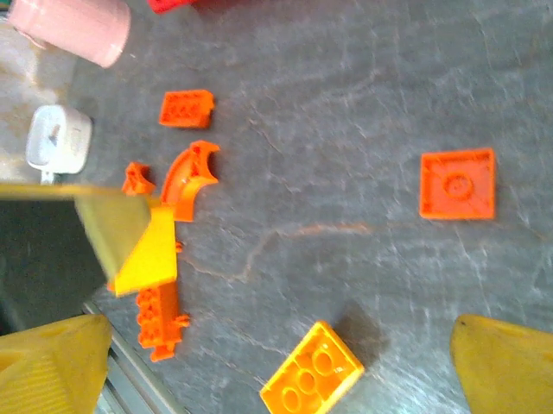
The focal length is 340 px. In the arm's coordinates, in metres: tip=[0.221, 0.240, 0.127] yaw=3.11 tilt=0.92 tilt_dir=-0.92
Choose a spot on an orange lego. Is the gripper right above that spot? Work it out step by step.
Orange lego: at (458, 178)
Going straight down, the gripper lands at: (414, 304)
Gap right in the picture ~ 0.029 m
Gap up in the picture ~ 0.062 m
Picture right, in the arm's axes = (cos(yaw), sin(yaw)) = (cos(3.11), sin(3.11)) = (-1.000, 0.032)
Picture up, in the arm's axes = (-sin(yaw), cos(yaw)) = (-0.032, -1.000)
Move = gap right * picture right + gap up * picture up = 0.029 * (-1.000, 0.032) + 0.062 * (-0.032, -1.000) = (-0.031, -0.061) m
Target = tip + move = (0.221, 0.240) + (-0.031, -0.061) = (0.190, 0.179) m
Length of the move = sqrt((-0.031)**2 + (-0.061)**2) = 0.068 m
Lined up (within 0.02 m)? 0.068 >= 0.02, so no
